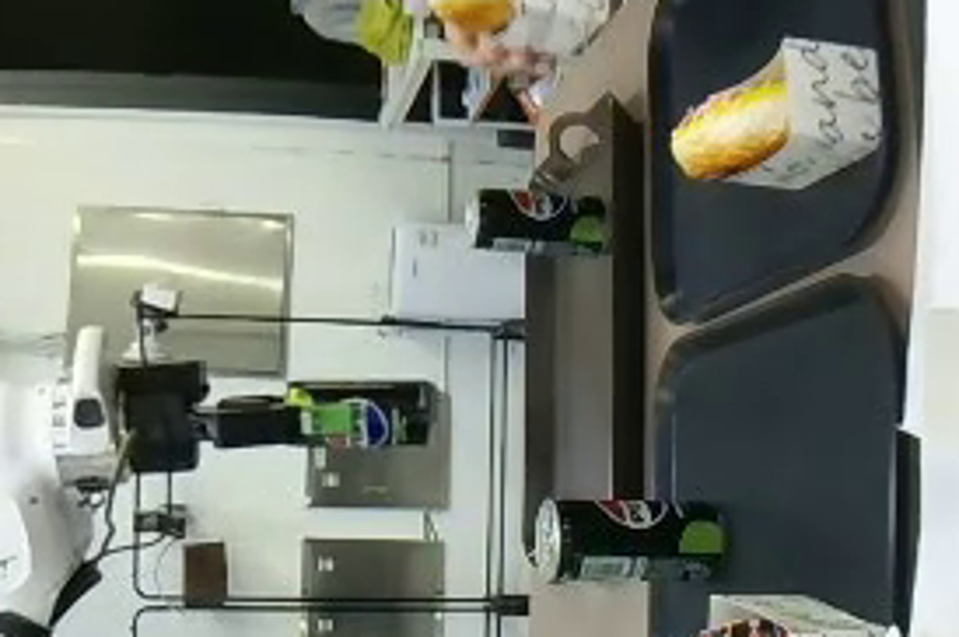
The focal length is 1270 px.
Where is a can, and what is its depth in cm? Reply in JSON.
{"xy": [582, 537], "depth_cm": 78.6}
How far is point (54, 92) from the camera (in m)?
4.22
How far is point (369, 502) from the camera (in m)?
4.12
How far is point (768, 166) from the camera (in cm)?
62.6
